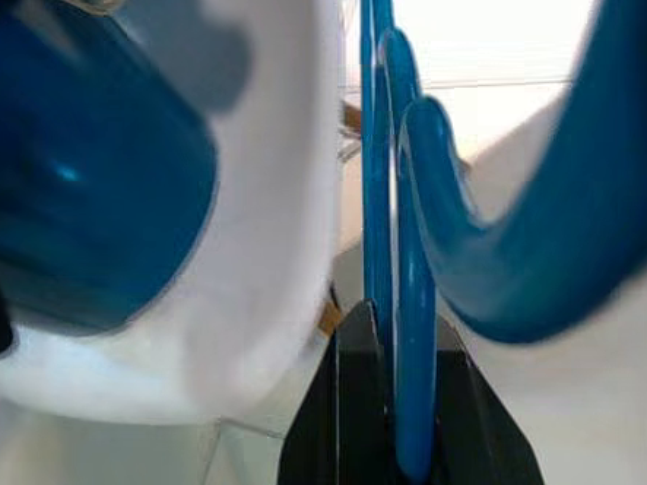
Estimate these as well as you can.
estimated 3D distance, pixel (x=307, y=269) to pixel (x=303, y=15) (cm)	18.1
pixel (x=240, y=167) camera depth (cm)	45.8
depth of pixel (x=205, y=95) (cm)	51.7
